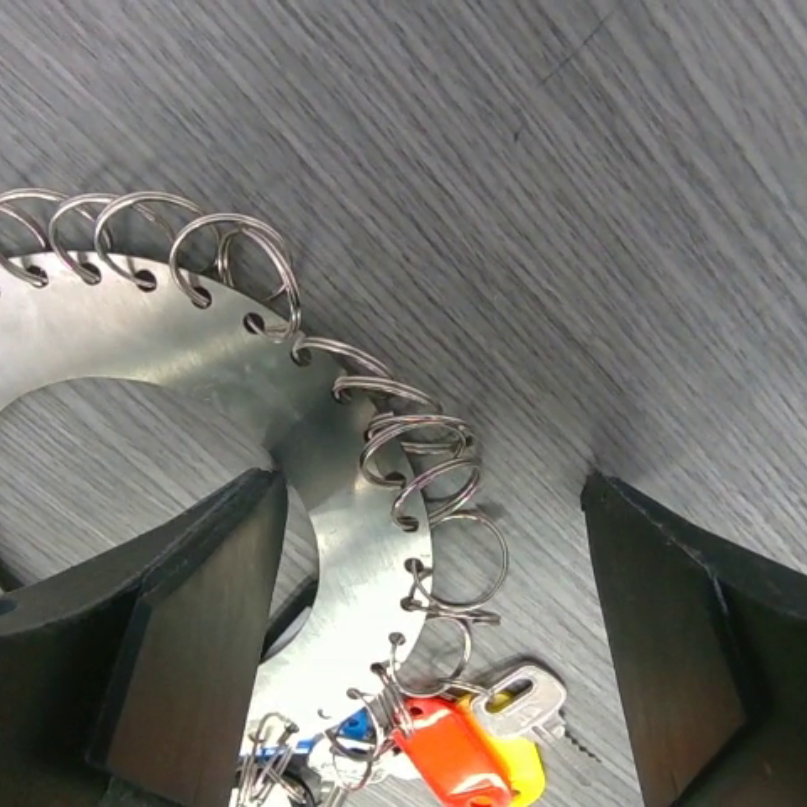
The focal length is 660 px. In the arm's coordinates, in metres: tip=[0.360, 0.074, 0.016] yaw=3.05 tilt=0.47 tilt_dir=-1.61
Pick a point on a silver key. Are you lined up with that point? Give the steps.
Silver key: pixel (532, 715)
Spot straight below the gripper: (434, 481)
Offset right in the image ≈ 0.026 m
Offset up in the image ≈ -0.073 m
Image right, in the arm's axes = (cos(yaw), sin(yaw)) = (cos(3.05), sin(3.05)) = (-0.996, 0.091)
Image up, in the arm's axes = (-sin(yaw), cos(yaw)) = (-0.091, -0.996)
Move = offset right × image right + offset up × image up = 0.026 × (-0.996, 0.091) + (-0.073) × (-0.091, -0.996) = (-0.019, 0.075) m
Target = tip + move = (0.360, 0.074) + (-0.019, 0.075) = (0.341, 0.149) m
Length of the move = √((-0.019)² + 0.075²) = 0.077 m
Lined up (within 0.02 m)? 0.077 ≥ 0.02, so no
